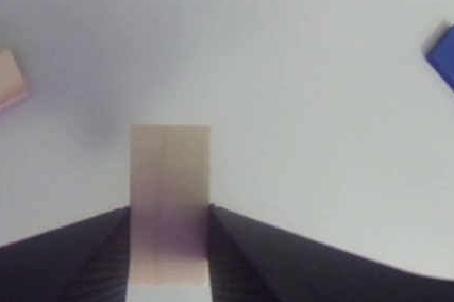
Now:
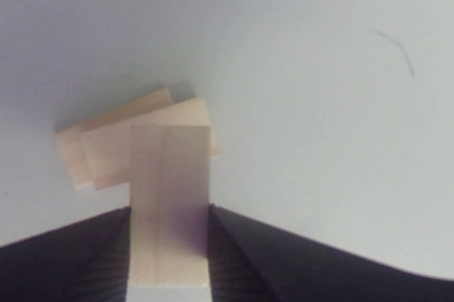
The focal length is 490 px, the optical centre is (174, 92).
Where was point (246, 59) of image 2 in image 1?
[49, 11]
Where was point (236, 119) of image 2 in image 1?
[47, 62]
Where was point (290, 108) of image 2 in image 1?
[92, 44]
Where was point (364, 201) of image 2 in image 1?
[177, 113]
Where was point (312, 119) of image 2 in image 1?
[113, 49]
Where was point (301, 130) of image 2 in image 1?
[104, 60]
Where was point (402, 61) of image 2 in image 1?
out of view
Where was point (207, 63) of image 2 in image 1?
[18, 22]
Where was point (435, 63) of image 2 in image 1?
out of view
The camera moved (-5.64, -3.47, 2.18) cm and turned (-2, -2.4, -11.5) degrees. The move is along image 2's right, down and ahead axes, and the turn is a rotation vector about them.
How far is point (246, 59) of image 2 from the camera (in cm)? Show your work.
In image 1: (49, 11)
Lens distortion: too large to triangulate
Depth ~ 16.1 cm
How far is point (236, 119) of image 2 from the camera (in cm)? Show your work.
In image 1: (47, 62)
Lens distortion: small
Corrected for the turn = (47, 62) rotated by (2, 2.4, 11.5) degrees = (78, 23)
Disparity in x = 78 - 236 = -158 px
Pixels from centre = 78 - 174 = -96 px
Depth = (focal length * move right - pixels from centre * move ahead) / disparity = (490 * (-5.64) - (-96) * 2.18) / (-158) = (-2763.6 - (-209.28)) / (-158) = -2554.32 / (-158) = 16.2 cm
